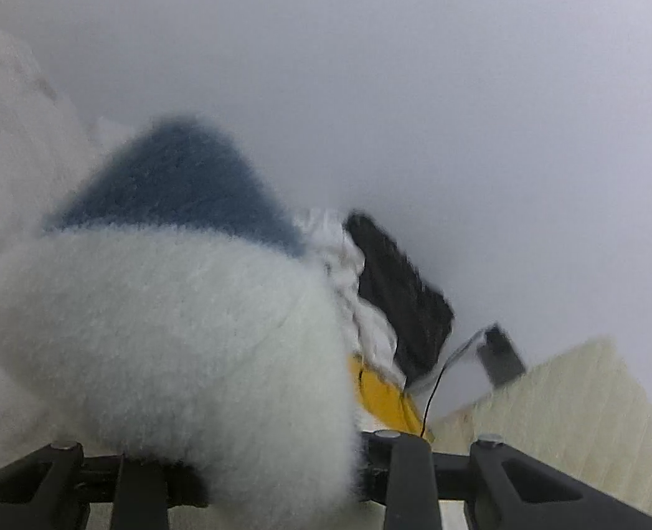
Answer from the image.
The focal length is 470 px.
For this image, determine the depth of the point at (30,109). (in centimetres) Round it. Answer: Maybe 44 centimetres.
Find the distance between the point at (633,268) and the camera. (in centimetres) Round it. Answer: Somewhere near 102 centimetres.
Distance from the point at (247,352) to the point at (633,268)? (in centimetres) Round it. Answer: Somewhere around 124 centimetres.
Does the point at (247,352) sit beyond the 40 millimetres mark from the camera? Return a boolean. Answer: true
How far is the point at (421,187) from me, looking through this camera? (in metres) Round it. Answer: Its depth is about 1.15 metres.
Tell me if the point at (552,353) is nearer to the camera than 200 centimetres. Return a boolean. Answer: true
